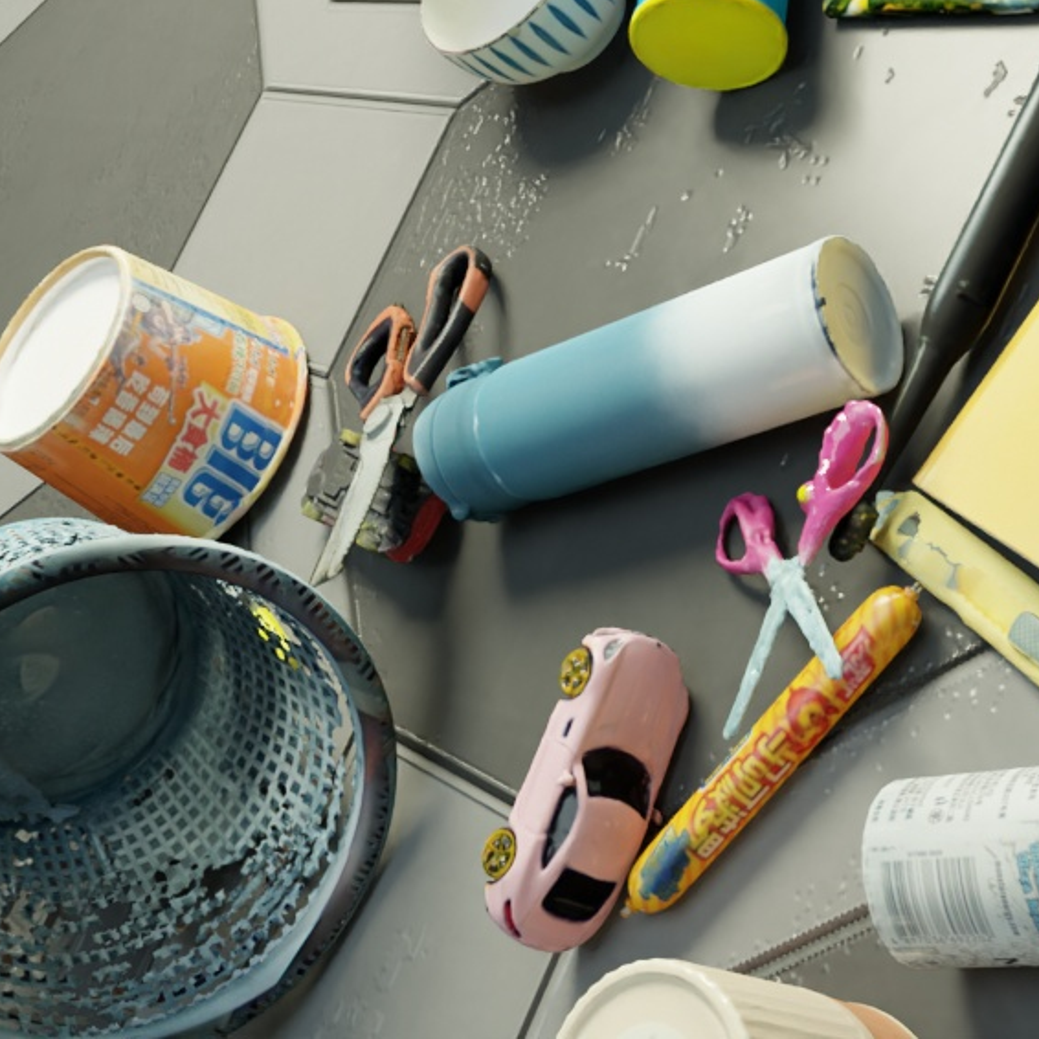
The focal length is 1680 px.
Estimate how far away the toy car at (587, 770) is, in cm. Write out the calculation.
Edge pixels: (654, 637), (521, 944)
True size across the view ≈ 12.5 cm
Size in pixels = sqrt((654 - 521)^2 + (944 - 637)^2) = 335 px
Distance = focal length * true size / size in pixels = 1680 * 12.5 / 335 = 62.7 cm
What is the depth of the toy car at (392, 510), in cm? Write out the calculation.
Edge pixels: (319, 458), (439, 531)
True size across the view ≈ 6.7 cm
Size in pixels = sqrt((439 - 319)^2 + (531 - 458)^2) = 140 px
Distance = focal length * true size / size in pixels = 1680 * 6.7 / 140 = 80.4 cm
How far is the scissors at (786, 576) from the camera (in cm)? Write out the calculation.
Edge pixels: (867, 400), (729, 740)
True size across the view ≈ 13.5 cm
Size in pixels = sqrt((867 - 729)^2 + (740 - 400)^2) = 367 px
Distance = focal length * true size / size in pixels = 1680 * 13.5 / 367 = 61.8 cm
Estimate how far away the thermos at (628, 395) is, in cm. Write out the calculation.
Edge pixels: (415, 463), (893, 302)
True size across the view ≈ 20.8 cm
Size in pixels = sqrt((893 - 415)^2 + (463 - 302)^2) = 504 px
Distance = focal length * true size / size in pixels = 1680 * 20.8 / 504 = 69.3 cm
